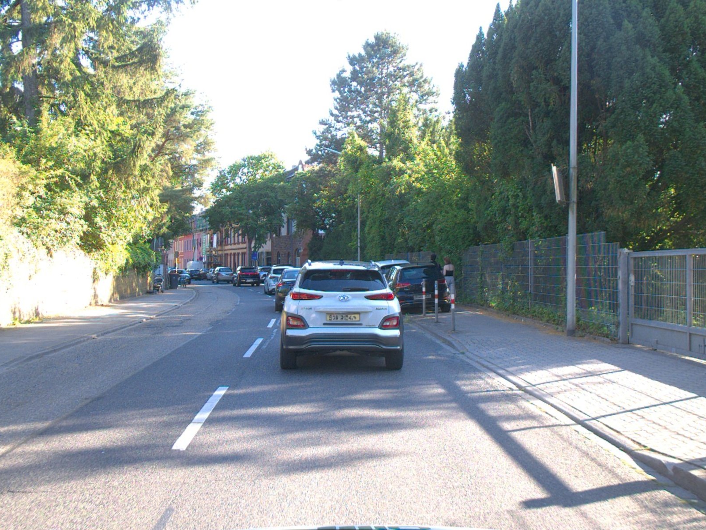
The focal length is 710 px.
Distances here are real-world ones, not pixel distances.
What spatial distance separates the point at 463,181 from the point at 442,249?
3989 millimetres

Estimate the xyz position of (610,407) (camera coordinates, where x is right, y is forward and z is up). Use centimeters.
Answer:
(272, 761, -144)

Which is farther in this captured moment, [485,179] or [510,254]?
[485,179]

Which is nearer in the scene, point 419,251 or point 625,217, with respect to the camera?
point 625,217

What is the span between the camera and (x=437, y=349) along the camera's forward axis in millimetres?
13196

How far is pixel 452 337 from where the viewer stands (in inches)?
575

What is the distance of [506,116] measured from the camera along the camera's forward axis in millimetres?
18120

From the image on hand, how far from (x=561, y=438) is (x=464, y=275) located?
18777mm

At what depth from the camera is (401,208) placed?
37.1 metres

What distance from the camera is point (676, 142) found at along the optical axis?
14.7 meters

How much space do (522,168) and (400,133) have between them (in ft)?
72.3

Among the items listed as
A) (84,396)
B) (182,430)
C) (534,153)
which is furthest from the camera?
(534,153)

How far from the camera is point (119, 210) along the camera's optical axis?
24.7 metres

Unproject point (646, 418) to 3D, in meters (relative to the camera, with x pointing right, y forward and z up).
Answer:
(2.86, 7.03, -1.42)

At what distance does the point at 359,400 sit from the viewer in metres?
8.13

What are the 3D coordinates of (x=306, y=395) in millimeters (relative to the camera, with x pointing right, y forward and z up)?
(-560, 8444, -1470)

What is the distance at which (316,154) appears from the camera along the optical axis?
2081 inches

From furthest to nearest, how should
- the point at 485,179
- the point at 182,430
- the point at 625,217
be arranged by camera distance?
the point at 485,179, the point at 625,217, the point at 182,430

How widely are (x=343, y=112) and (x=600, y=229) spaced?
125 feet

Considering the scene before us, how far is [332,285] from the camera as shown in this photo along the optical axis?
9.80m

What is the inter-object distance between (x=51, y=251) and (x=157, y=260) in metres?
18.7

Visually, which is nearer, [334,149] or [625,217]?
[625,217]

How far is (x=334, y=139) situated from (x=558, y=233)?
32.7m
